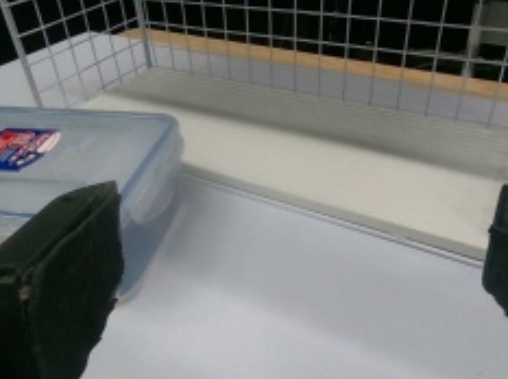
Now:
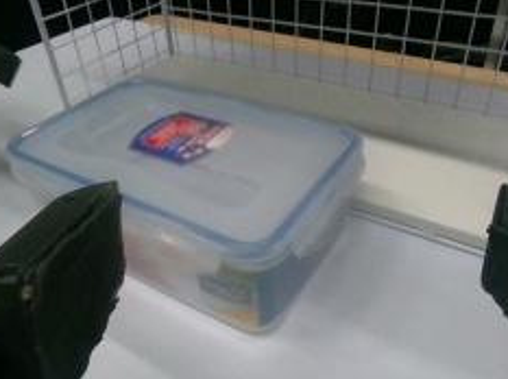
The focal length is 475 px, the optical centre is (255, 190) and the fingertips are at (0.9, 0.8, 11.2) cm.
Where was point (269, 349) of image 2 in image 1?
[247, 350]
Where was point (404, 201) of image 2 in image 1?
[375, 206]
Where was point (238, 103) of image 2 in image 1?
[214, 115]
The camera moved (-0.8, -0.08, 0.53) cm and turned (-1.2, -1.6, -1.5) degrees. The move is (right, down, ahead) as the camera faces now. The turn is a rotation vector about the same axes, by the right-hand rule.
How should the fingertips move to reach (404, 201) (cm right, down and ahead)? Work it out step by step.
Match in image 1: (375, 206)
Lens distortion: small
Without the rotation = (375, 206) rotated by (1.2, 1.6, 1.5) degrees = (389, 199)
Parallax in x = 389 - 404 = -15 px
Pixels from centre = 389 - 255 = 134 px
Depth = (focal length * move right - pixels from centre * move ahead) / parallax = (475 * (-0.8) - 134 * 0.53) / (-15) = (-380 - 71.02) / (-15) = -451.02 / (-15) = 30.1 cm
Right of the camera = (x - centre x) * depth / focal length = (404 - 255) * 30.1 / 475 = 9.4 cm
Down from the camera = (y - centre y) * depth / focal length = (201 - 190) * 30.1 / 475 = 0.7 cm
Offset = (right, down, depth) - fingertips = (9.4, 0.7, 30.1) - (0.9, 0.8, 11.2) = (8.5, -0.1, 18.9) cm
Between the fingers? no
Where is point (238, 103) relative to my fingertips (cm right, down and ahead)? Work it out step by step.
Match in image 1: (214, 115)
Lens distortion: small
Without the rotation = (214, 115) rotated by (1.2, 1.6, 1.5) degrees = (229, 104)
Parallax in x = 229 - 238 = -9 px, too small to triangulate
Depth by eye: about 31.3 cm
Right of the camera = (x - centre x) * depth / focal length = (238 - 255) * 31.3 / 475 = -1.1 cm
Down from the camera = (y - centre y) * depth / focal length = (103 - 190) * 31.3 / 475 = -5.7 cm
Offset = (right, down, depth) - fingertips = (-1.1, -5.7, 31.3) - (0.9, 0.8, 11.2) = (-2.0, -6.5, 20.1) cm
Between the fingers? no
